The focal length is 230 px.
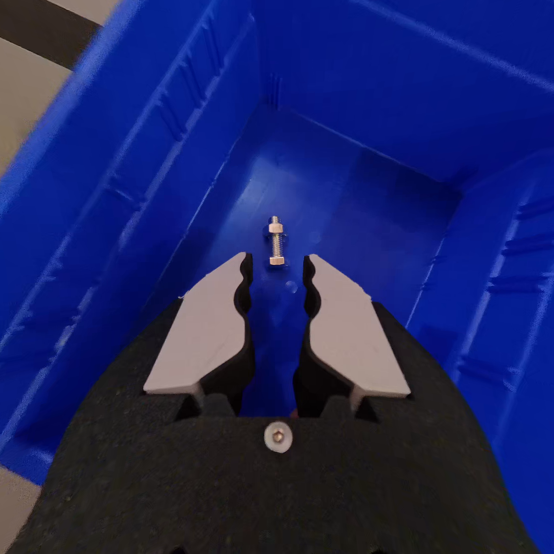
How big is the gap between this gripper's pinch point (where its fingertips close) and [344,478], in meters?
0.111

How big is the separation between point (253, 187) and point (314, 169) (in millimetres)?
51

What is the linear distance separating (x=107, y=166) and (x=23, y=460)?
14.8 cm

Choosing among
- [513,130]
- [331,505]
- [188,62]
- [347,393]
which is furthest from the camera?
[513,130]

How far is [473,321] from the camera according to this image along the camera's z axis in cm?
12.9

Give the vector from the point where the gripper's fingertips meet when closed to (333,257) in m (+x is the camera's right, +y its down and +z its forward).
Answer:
(0.043, -0.004, 0.038)

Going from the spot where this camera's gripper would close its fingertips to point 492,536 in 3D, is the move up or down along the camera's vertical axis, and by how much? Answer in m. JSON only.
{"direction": "down", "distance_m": 0.054}

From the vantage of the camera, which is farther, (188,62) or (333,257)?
(333,257)

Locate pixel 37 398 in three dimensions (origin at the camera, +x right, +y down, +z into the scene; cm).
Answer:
(-12.3, 6.2, 11.9)

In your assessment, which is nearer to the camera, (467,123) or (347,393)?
(347,393)

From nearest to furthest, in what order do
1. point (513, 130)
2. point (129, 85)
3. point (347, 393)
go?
point (347, 393), point (129, 85), point (513, 130)

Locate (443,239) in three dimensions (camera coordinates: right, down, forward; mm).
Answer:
(131, -30, 184)

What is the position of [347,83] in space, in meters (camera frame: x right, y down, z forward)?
(0.047, -0.128, 0.153)

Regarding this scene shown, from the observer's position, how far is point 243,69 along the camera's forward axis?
155 mm

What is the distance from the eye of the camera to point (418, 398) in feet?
0.199

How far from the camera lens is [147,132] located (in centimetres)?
11.3

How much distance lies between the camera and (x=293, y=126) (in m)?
0.191

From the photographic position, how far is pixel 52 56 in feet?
0.635

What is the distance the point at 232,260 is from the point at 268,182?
3.85 inches

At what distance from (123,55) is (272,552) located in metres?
0.150

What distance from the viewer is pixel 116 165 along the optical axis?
0.105m

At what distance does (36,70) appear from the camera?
192mm

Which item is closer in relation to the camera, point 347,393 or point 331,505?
point 331,505

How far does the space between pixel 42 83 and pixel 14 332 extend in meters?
0.221

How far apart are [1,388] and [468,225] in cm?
27.8

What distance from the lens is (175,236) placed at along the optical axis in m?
0.169

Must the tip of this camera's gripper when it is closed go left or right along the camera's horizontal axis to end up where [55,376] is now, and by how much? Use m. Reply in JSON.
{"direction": "left", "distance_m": 0.119}
